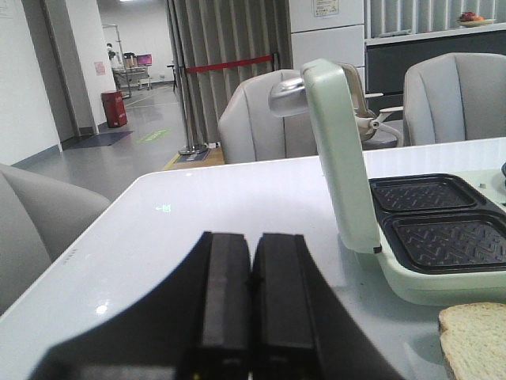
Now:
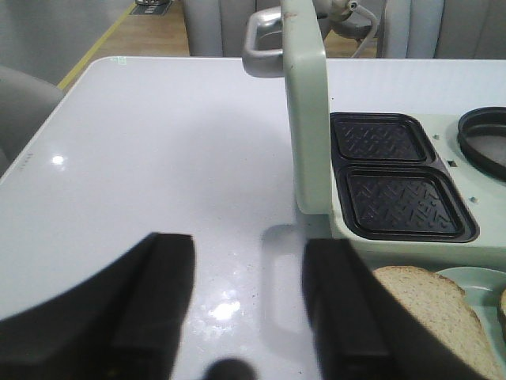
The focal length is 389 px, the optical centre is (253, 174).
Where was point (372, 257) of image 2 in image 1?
[439, 299]
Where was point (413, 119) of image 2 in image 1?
[453, 176]
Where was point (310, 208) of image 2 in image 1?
[354, 238]
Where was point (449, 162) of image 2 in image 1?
[503, 204]
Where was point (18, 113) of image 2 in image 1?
[69, 220]
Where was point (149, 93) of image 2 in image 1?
[189, 193]
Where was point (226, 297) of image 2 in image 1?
hidden
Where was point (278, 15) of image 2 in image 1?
[299, 80]
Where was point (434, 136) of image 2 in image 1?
[480, 185]
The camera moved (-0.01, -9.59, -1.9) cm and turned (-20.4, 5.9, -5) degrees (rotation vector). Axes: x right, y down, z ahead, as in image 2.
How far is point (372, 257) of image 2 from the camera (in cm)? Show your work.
Match in image 1: (439, 299)
Lens distortion: small
With the camera's turn undone = (439, 299) rotated by (20.4, -5.9, 5) degrees = (379, 167)
Shift in y = 167 − 257 = -90 px
Pixels from centre = 167 − 174 = -7 px
Depth = (focal length × move down − pixels from centre × move ahead) ÷ shift = (389 × (-9.59) − (-7) × (-1.9)) ÷ (-90) = (-3730.51 − 13.3) ÷ (-90) = -3743.81 ÷ (-90) = 41.6 cm
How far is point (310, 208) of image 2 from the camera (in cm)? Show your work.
Match in image 1: (354, 238)
Lens distortion: small
With the camera's turn undone = (354, 238) rotated by (20.4, -5.9, 5) degrees = (312, 105)
Shift in y = 105 − 208 = -103 px
Pixels from centre = 105 − 174 = -69 px
Depth = (focal length × move down − pixels from centre × move ahead) ÷ shift = (389 × (-9.59) − (-69) × (-1.9)) ÷ (-103) = (-3730.51 − 131.1) ÷ (-103) = -3861.61 ÷ (-103) = 37.5 cm
